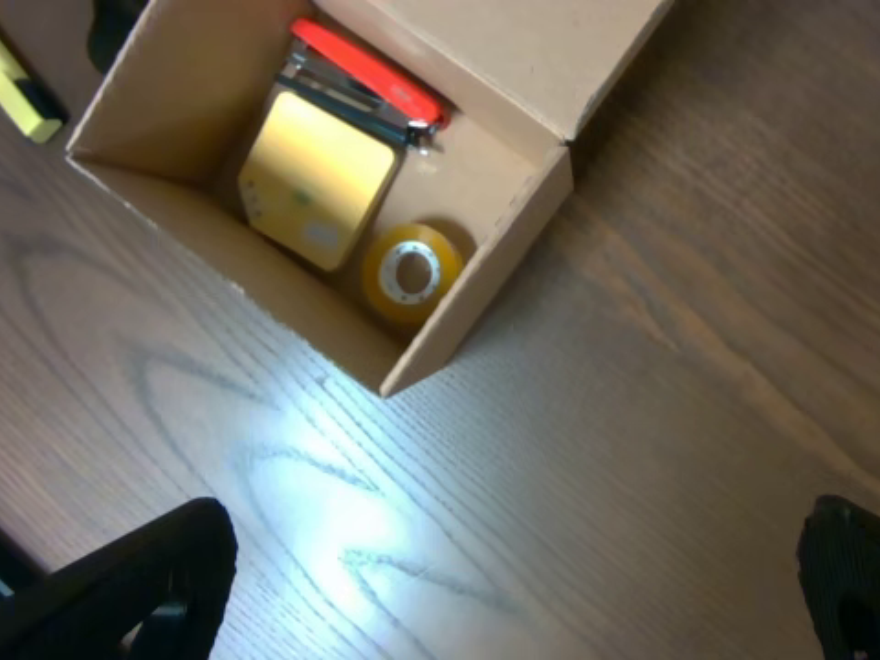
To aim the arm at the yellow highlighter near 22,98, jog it 30 cm to the left and 5 cm up.
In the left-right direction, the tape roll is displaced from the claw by 6 cm to the left.
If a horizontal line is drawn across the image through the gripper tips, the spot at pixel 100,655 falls below it.
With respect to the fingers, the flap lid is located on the right.
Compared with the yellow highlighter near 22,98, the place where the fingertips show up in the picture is lower.
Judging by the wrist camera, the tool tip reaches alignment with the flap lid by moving up.
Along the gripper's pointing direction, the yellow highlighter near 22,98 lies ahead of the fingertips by 32 cm.
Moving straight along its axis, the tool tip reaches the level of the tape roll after 24 cm.
